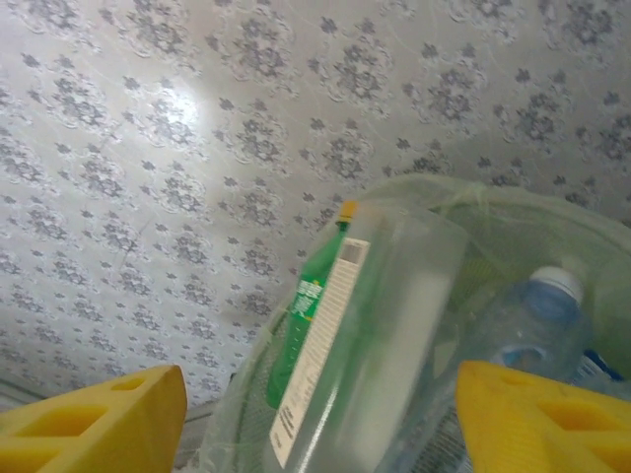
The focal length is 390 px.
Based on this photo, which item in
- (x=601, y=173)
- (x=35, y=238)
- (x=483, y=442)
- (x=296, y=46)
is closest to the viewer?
(x=483, y=442)

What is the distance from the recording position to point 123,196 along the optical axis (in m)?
0.434

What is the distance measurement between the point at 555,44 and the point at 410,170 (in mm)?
159

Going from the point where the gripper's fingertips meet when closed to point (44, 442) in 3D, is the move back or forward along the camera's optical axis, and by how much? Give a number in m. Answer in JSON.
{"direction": "back", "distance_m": 0.033}

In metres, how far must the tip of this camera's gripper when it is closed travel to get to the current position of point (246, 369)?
0.209

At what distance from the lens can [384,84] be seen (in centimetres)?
34.0

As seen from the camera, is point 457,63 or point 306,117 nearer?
point 457,63

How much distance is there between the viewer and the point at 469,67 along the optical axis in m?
0.328

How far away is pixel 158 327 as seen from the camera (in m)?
0.602

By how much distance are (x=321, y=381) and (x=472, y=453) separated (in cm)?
12.7

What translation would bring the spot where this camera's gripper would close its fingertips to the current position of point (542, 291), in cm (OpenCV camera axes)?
(15.6, 0.2, 17.3)

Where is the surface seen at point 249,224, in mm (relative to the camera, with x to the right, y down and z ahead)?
(-79, -15, 454)

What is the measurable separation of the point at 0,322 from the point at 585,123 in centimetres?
83.3

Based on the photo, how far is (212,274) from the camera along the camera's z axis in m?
0.515

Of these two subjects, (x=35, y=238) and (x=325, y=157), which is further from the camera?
(x=35, y=238)

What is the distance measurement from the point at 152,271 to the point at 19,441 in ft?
1.603

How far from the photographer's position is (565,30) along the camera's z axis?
0.305 m

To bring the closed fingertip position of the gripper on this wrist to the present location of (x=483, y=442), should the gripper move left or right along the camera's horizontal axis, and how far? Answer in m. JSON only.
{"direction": "right", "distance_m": 0.034}

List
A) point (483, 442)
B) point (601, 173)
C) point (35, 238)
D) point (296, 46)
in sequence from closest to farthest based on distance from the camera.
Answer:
point (483, 442)
point (296, 46)
point (601, 173)
point (35, 238)

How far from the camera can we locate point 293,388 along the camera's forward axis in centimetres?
22.0

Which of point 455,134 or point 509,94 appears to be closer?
point 509,94

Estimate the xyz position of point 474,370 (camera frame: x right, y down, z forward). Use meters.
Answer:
(0.035, 0.029, 0.084)

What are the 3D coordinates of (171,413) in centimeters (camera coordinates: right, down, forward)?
(-3.3, 4.0, 8.7)

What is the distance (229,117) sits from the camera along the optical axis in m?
0.367

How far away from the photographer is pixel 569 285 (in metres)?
0.245

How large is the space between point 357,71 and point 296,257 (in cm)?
23.8

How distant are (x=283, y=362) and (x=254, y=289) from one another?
26.0cm
